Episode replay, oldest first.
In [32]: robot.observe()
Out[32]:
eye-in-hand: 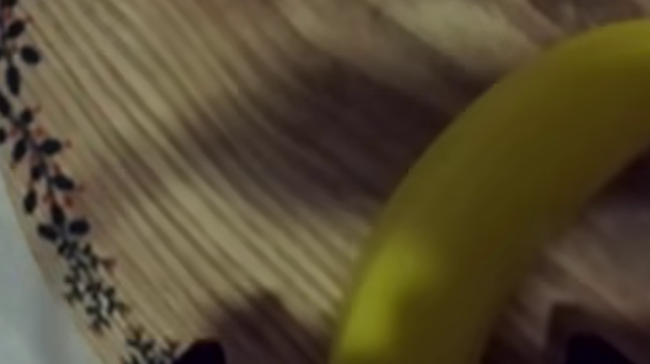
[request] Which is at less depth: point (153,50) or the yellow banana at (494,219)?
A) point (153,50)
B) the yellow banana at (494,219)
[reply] B) the yellow banana at (494,219)
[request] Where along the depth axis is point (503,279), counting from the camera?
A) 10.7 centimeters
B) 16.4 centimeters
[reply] B) 16.4 centimeters
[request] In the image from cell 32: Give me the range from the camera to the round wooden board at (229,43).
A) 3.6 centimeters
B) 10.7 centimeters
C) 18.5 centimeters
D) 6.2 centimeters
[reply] C) 18.5 centimeters
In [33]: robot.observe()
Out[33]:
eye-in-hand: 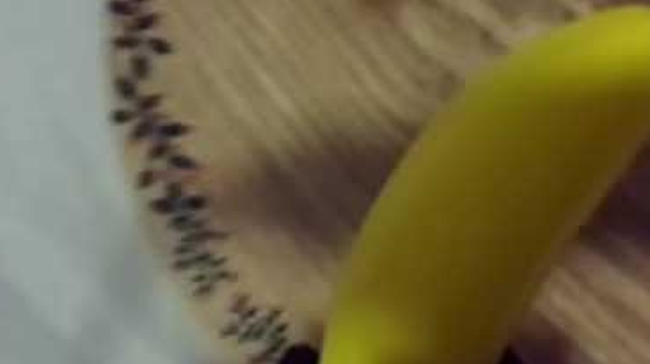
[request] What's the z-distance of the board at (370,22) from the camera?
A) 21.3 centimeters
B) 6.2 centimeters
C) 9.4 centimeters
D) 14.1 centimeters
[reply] A) 21.3 centimeters
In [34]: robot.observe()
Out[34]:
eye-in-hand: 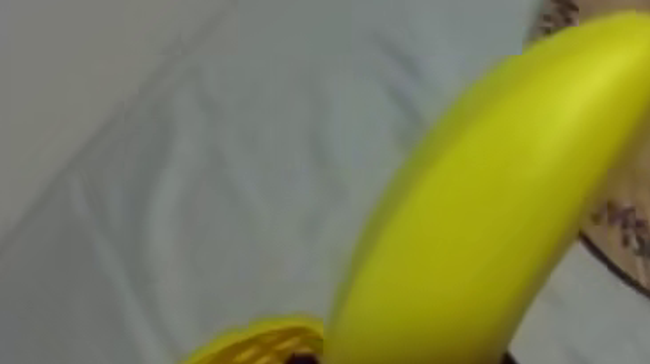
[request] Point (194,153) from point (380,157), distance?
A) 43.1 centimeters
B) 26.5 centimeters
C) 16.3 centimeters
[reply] C) 16.3 centimeters
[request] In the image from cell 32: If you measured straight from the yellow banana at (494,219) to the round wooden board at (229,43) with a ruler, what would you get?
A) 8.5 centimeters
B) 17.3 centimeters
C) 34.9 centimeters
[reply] A) 8.5 centimeters
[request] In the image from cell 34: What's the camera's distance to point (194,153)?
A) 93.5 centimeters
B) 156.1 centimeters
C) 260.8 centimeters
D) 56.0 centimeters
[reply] D) 56.0 centimeters
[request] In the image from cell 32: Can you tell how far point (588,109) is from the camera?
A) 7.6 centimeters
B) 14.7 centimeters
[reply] B) 14.7 centimeters
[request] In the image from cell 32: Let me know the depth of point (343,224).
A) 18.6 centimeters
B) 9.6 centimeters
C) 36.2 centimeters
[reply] A) 18.6 centimeters
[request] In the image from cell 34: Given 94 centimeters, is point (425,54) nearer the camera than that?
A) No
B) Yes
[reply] B) Yes
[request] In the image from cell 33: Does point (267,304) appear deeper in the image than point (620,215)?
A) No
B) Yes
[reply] B) Yes
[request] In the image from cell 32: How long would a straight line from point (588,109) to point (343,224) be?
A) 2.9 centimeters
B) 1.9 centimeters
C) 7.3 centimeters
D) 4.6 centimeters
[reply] C) 7.3 centimeters
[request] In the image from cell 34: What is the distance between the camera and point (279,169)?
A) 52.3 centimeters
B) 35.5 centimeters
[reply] A) 52.3 centimeters
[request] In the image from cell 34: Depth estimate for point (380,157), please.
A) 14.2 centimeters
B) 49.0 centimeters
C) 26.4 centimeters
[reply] B) 49.0 centimeters
